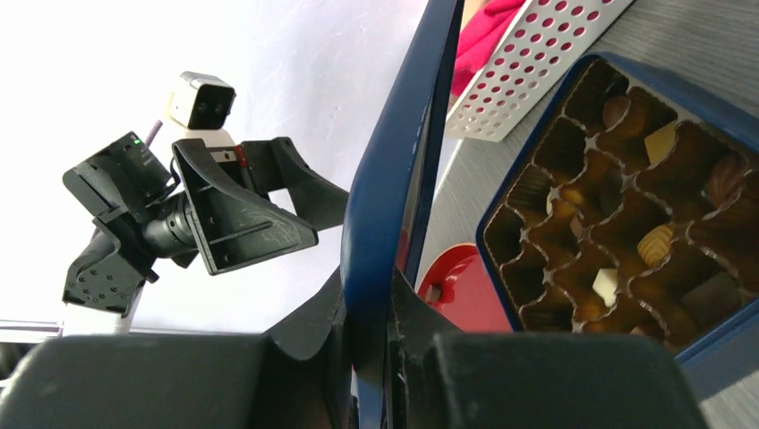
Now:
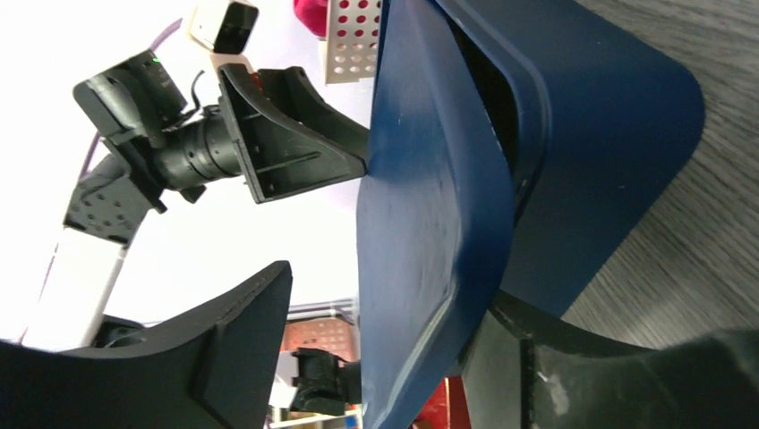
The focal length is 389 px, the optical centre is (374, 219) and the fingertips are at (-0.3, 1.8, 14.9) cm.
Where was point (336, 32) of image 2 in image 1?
[469, 95]
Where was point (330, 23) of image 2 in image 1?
[470, 88]
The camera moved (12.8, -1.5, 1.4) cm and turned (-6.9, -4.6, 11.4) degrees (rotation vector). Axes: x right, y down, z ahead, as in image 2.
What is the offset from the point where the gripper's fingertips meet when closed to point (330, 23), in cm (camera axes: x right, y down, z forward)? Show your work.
Match in image 1: (470, 88)
Lens distortion: small
Without the rotation = (470, 88) rotated by (6.9, 4.6, -11.4) degrees = (475, 9)
Disparity in x = 475 - 330 = 145 px
Pixels from centre = 475 - 374 = 101 px
Depth = (focal length * move right - pixels from centre * move ahead) / disparity = (389 * 12.8 - 101 * 1.4) / 145 = (4979.2 - 141.4) / 145 = 4837.8 / 145 = 33.4 cm
Right of the camera ≈ -3.8 cm
Down from the camera ≈ -17.0 cm
From the fingertips = (right, down, depth) - fingertips = (-3.8, -17.0, 33.4) - (-0.3, 1.8, 14.9) = (-3.5, -18.8, 18.5) cm
Between the fingers? no
